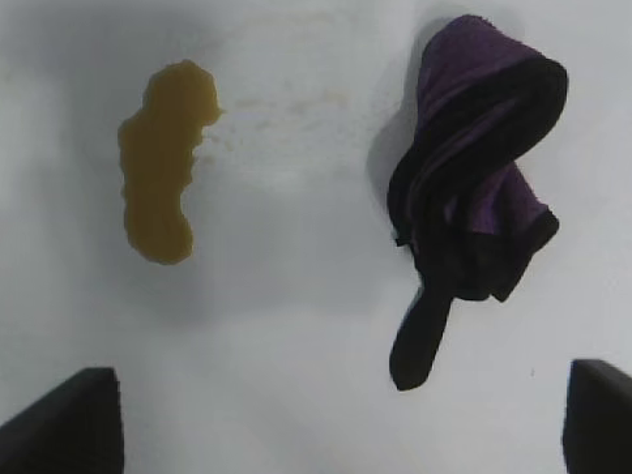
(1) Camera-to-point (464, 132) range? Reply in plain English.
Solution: Its depth is about 9.0 in.
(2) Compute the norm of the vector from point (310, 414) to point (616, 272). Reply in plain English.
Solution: Approximately 5.3 in.
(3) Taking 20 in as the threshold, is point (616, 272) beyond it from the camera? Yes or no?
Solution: no
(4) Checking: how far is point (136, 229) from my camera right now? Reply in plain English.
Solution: Approximately 11.8 in.
